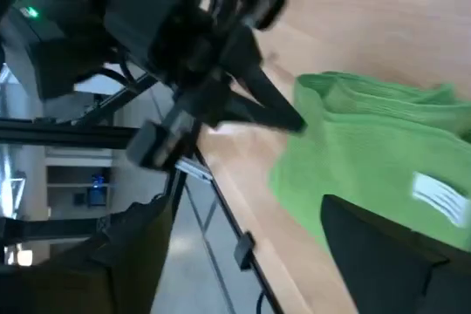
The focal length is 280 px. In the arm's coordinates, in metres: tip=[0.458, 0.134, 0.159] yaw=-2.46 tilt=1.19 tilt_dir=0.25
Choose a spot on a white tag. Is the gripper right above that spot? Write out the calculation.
White tag: at (433, 192)
Going straight down, the gripper lands at: (443, 195)
Gap right in the picture ≈ -0.006 m
Gap up in the picture ≈ 0.001 m
Picture right, in the arm's axes = (cos(yaw), sin(yaw)) = (cos(-2.46), sin(-2.46)) = (-0.777, -0.630)
Picture up, in the arm's axes = (-sin(yaw), cos(yaw)) = (0.630, -0.777)
Move = gap right · picture right + gap up · picture up = -0.006 · (-0.777, -0.630) + 0.001 · (0.630, -0.777) = (0.005, 0.003) m
Goal = tip + move = (0.458, 0.134) + (0.005, 0.003) = (0.463, 0.137) m
Distance to move = √(0.005² + 0.003²) = 0.006 m
Lined up (within 0.02 m)? 0.006 < 0.02, so yes
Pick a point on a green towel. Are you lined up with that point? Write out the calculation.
Green towel: at (394, 148)
Going straight down, the gripper lands at: (443, 195)
Gap right in the picture ≈ -0.023 m
Gap up in the picture ≈ 0.029 m
Picture right, in the arm's axes = (cos(yaw), sin(yaw)) = (cos(-2.46), sin(-2.46)) = (-0.777, -0.630)
Picture up, in the arm's axes = (-sin(yaw), cos(yaw)) = (0.630, -0.777)
Move = gap right · picture right + gap up · picture up = -0.023 · (-0.777, -0.630) + 0.029 · (0.630, -0.777) = (0.036, -0.008) m
Goal = tip + move = (0.458, 0.134) + (0.036, -0.008) = (0.494, 0.126) m
Distance to move = √(0.036² + (-0.008)²) = 0.037 m
Lined up (within 0.02 m)? 0.037 ≥ 0.02, so no
